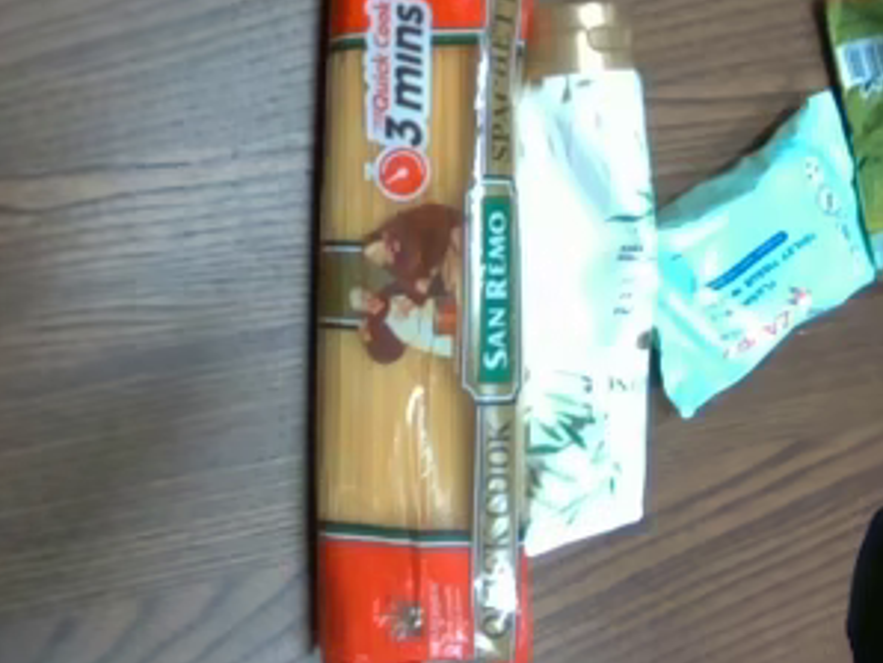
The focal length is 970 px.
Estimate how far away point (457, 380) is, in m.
0.34
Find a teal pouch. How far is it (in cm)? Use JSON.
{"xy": [762, 235], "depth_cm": 39.6}
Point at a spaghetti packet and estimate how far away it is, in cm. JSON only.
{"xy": [422, 587], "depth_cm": 34.3}
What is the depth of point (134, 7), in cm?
36.6
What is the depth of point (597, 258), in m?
0.36
